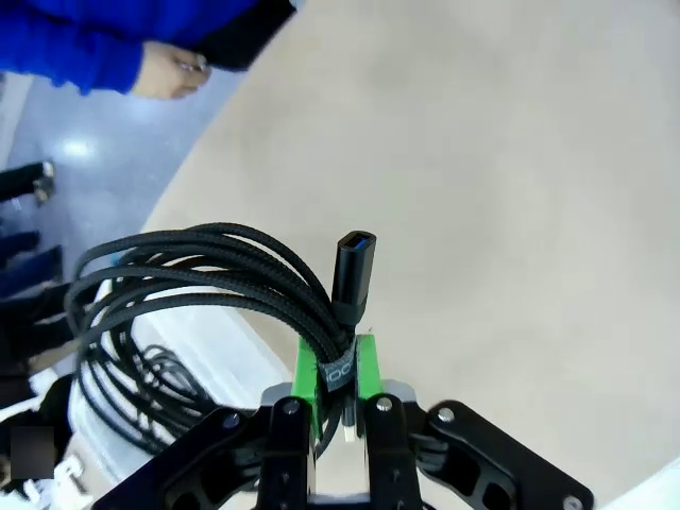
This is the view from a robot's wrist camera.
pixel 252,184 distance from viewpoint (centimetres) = 38
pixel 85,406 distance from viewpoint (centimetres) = 44
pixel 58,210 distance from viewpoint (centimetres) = 209
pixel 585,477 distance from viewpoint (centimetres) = 28
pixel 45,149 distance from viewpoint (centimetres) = 210
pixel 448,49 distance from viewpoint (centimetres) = 28
